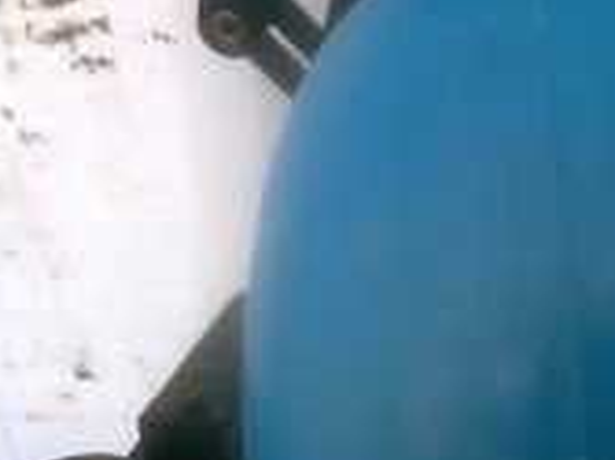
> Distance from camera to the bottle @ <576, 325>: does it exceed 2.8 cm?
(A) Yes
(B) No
A
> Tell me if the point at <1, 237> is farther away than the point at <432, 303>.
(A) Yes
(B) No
A
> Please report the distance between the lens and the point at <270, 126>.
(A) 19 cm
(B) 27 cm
B
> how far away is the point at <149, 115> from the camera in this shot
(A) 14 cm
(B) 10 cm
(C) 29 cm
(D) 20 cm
C
